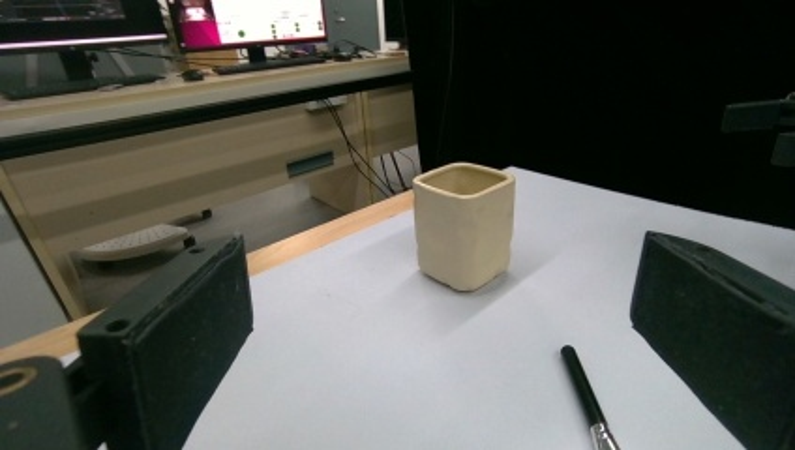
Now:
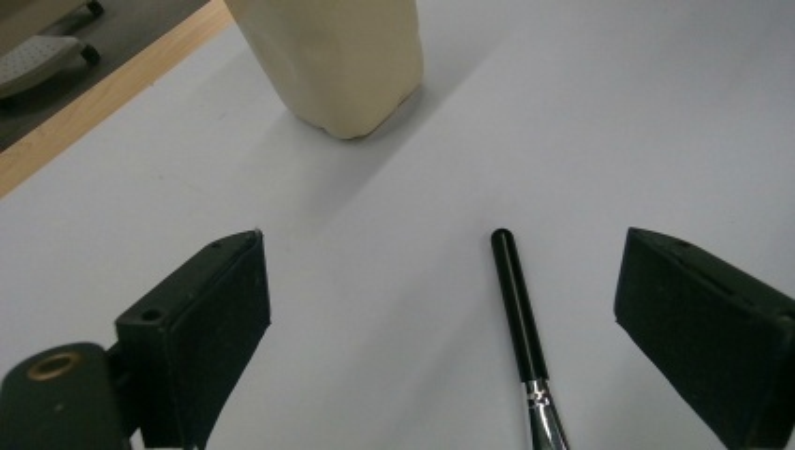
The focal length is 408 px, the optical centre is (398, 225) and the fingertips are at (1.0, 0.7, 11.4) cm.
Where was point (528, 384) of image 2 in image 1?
[595, 427]
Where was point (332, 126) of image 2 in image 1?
[454, 280]
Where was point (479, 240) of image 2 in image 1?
[552, 353]
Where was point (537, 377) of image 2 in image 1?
[601, 422]
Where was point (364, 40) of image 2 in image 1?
[488, 232]
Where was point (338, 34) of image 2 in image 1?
[479, 225]
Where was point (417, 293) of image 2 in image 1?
[511, 377]
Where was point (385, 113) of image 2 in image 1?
[486, 280]
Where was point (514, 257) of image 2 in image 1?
[578, 362]
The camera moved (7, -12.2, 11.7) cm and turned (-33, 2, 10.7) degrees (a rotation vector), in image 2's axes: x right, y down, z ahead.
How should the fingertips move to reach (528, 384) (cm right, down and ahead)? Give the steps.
Same point in image 1: (595, 427)
Lens distortion: small
Corrected for the turn = (595, 427) rotated by (33, -2, -10.7) degrees = (573, 143)
Shift in y = 143 - 384 = -241 px
Pixels from centre = 143 - 225 = -82 px
Depth = (focal length * move down - pixels from centre * move ahead) / shift = (408 * (-12.2) - (-82) * 11.7) / (-241) = (-4977.6 - (-959.4)) / (-241) = -4018.2 / (-241) = 16.7 cm
Right of the camera = (x - centre x) * depth / focal length = (528 - 398) * 16.7 / 408 = 5.3 cm
Down from the camera = (y - centre y) * depth / focal length = (384 - 225) * 16.7 / 408 = 6.5 cm
Offset = (right, down, depth) - fingertips = (5.3, 6.5, 16.7) - (1.0, 0.7, 11.4) = (4.3, 5.8, 5.3) cm
Between the fingers? no
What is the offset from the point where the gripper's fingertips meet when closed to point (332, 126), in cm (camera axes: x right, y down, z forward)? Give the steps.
Same point in image 1: (454, 280)
Lens distortion: small
Corrected for the turn = (454, 280) rotated by (33, -2, -10.7) degrees = (430, 22)
Shift in y = 22 - 126 = -104 px
Pixels from centre = 22 - 225 = -203 px
Depth = (focal length * move down - pixels from centre * move ahead) / shift = (408 * (-12.2) - (-203) * 11.7) / (-104) = (-4977.6 - (-2375.1)) / (-104) = -2602.5 / (-104) = 25.0 cm
Right of the camera = (x - centre x) * depth / focal length = (332 - 398) * 25.0 / 408 = -4.0 cm
Down from the camera = (y - centre y) * depth / focal length = (126 - 225) * 25.0 / 408 = -6.1 cm
Offset = (right, down, depth) - fingertips = (-4.0, -6.1, 25.0) - (1.0, 0.7, 11.4) = (-5.0, -6.8, 13.6) cm
Between the fingers? no
